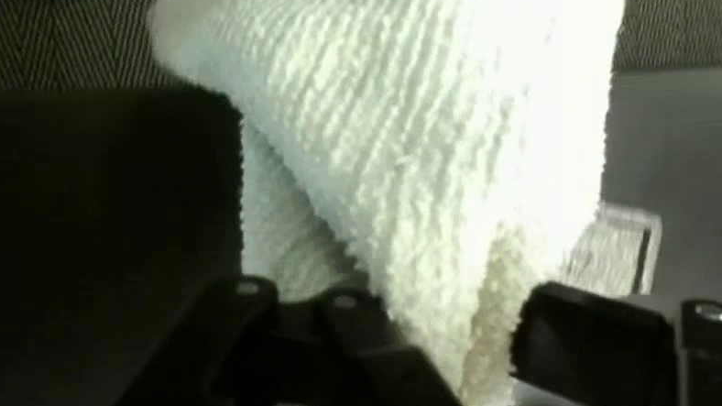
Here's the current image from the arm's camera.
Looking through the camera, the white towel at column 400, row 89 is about 14 centimeters away.
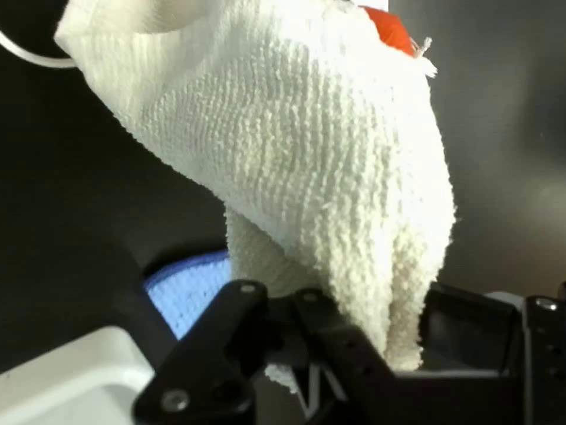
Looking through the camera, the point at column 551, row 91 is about 47 centimeters away.
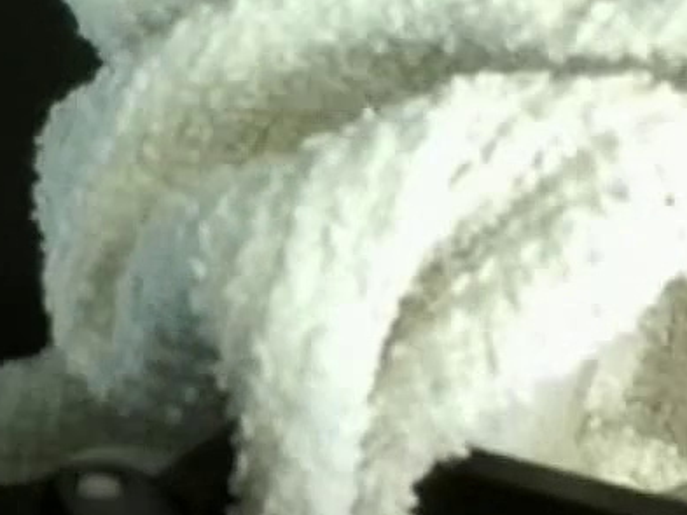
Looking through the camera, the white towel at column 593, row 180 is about 14 centimeters away.
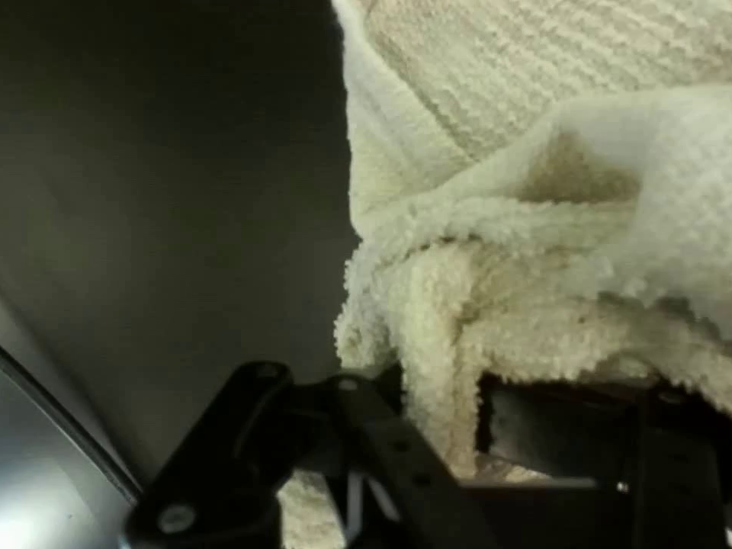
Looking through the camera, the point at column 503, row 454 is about 13 centimeters away.
